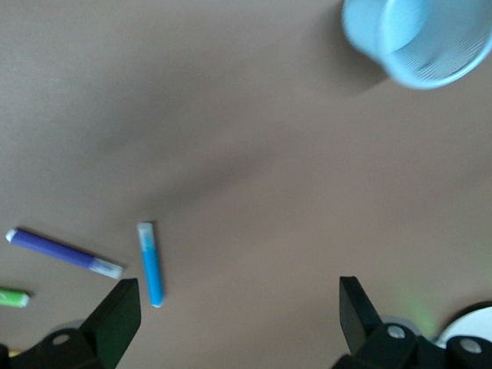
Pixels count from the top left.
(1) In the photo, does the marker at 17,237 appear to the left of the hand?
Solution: Yes
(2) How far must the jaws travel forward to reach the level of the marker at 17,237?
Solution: 0.218 metres
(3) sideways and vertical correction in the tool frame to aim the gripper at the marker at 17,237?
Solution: Left 0.267 metres; down 0.054 metres
